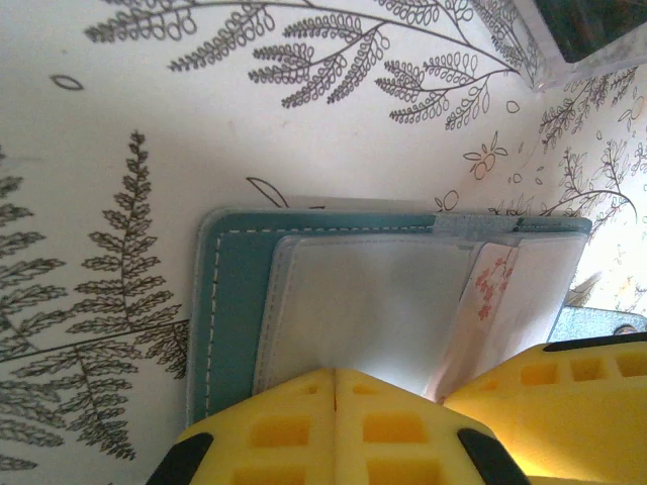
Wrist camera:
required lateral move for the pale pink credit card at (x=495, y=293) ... Right
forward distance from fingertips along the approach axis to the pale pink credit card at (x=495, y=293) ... 4.1 cm
